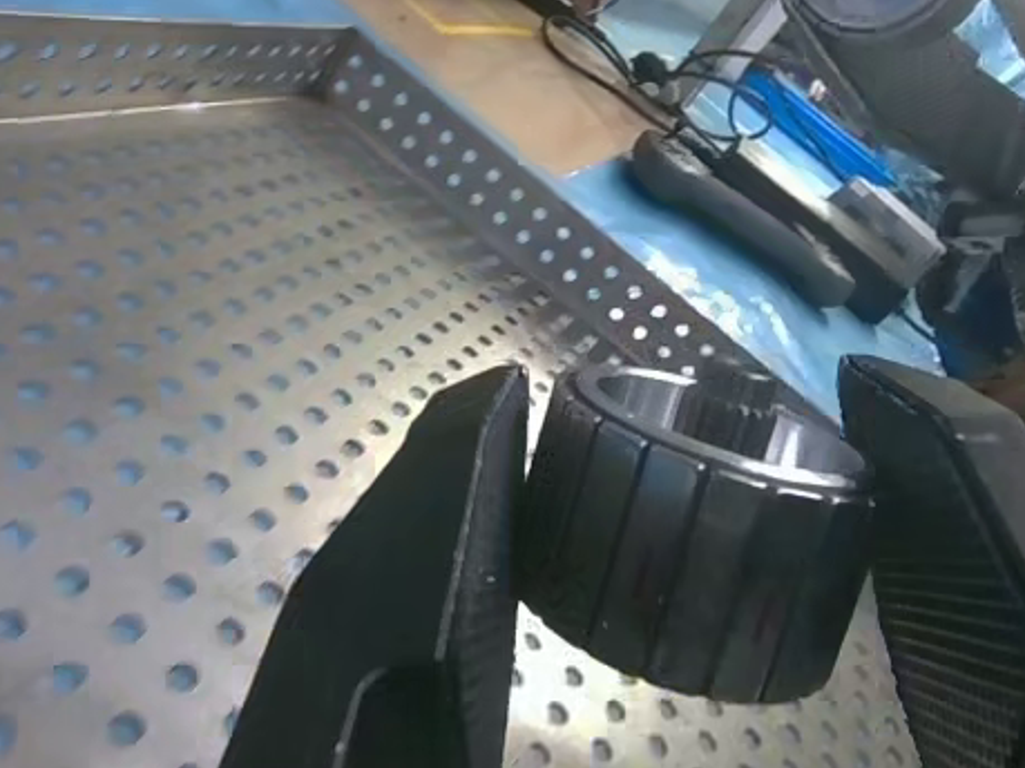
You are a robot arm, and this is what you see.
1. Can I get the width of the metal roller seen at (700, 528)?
Approx. 34 mm
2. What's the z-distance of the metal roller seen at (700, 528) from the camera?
Approx. 79 mm
